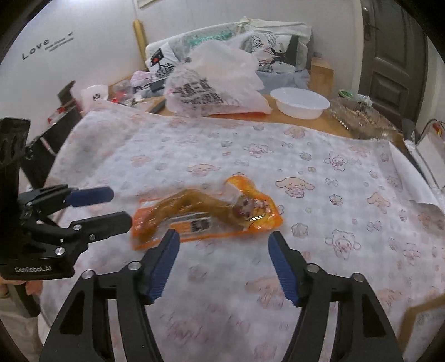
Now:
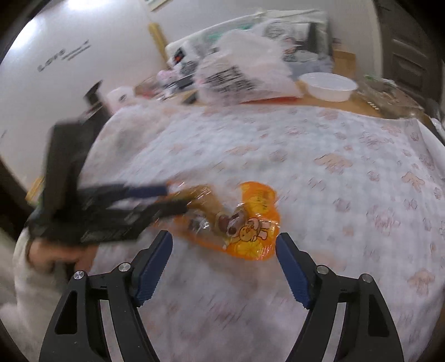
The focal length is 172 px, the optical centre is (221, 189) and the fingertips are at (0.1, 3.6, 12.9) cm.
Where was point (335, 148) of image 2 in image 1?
[298, 169]
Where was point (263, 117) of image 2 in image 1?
[228, 132]
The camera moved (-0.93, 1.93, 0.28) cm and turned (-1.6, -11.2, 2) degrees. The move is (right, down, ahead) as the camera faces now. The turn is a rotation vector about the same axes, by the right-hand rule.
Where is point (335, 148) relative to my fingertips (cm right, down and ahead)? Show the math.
Same point in image 1: (298, 169)
Lens distortion: too large to triangulate
Depth by eye ≈ 19.5 cm
Right of the camera ≈ 15.7 cm
Down from the camera ≈ -5.7 cm
From the fingertips = (right, down, depth) − fingertips = (15.7, -5.7, 19.5) − (0.1, 3.6, 12.9) = (15.6, -9.3, 6.6) cm
Between the fingers? no
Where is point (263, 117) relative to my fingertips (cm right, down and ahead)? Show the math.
Same point in image 1: (228, 132)
Lens distortion: small
With the camera's turn undone = (228, 132) rotated by (1.6, 11.2, -2) degrees = (260, 124)
Disparity in y = 124 − 117 = 7 px, too small to triangulate
Depth by eye ≈ 29.1 cm
Right of the camera ≈ 7.7 cm
Down from the camera ≈ -13.4 cm
From the fingertips = (right, down, depth) − fingertips = (7.7, -13.4, 29.1) − (0.1, 3.6, 12.9) = (7.6, -17.0, 16.2) cm
Between the fingers? no
